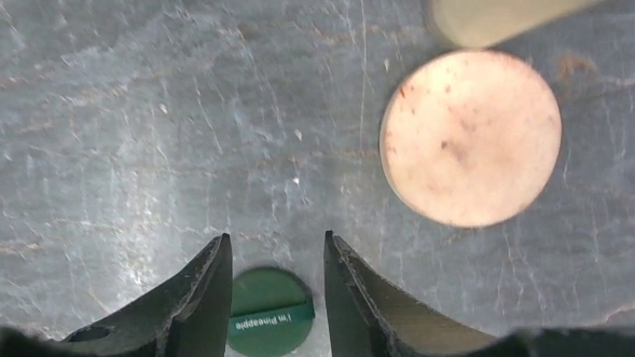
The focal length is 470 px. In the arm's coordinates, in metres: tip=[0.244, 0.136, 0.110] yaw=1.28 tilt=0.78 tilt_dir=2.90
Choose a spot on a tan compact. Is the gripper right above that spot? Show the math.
Tan compact: pixel (470, 139)
Going straight down, the gripper lands at: (288, 203)
Gap right in the image ≈ 0.090 m
Gap up in the image ≈ 0.034 m
Image right, in the arm's axes = (cos(yaw), sin(yaw)) = (cos(1.28), sin(1.28)) = (0.287, 0.958)
Image up, in the arm's axes = (-sin(yaw), cos(yaw)) = (-0.958, 0.287)
Move = gap right * image right + gap up * image up = 0.090 * (0.287, 0.958) + 0.034 * (-0.958, 0.287) = (-0.007, 0.096) m
New position = tip + move = (0.244, 0.136) + (-0.007, 0.096) = (0.237, 0.232) m
Length of the move = sqrt((-0.007)^2 + 0.096^2) = 0.096 m
Lined up (within 0.02 m)? 0.096 >= 0.02, so no
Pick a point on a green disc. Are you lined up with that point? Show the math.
Green disc: pixel (270, 313)
Going straight down, the gripper lands at: (288, 203)
Gap right in the image ≈ -0.010 m
Gap up in the image ≈ -0.058 m
Image right, in the arm's axes = (cos(yaw), sin(yaw)) = (cos(1.28), sin(1.28)) = (0.287, 0.958)
Image up, in the arm's axes = (-sin(yaw), cos(yaw)) = (-0.958, 0.287)
Move = gap right * image right + gap up * image up = -0.010 * (0.287, 0.958) + (-0.058) * (-0.958, 0.287) = (0.053, -0.026) m
New position = tip + move = (0.244, 0.136) + (0.053, -0.026) = (0.297, 0.110) m
Length of the move = sqrt(0.053^2 + (-0.026)^2) = 0.059 m
Lined up (within 0.02 m)? 0.059 >= 0.02, so no
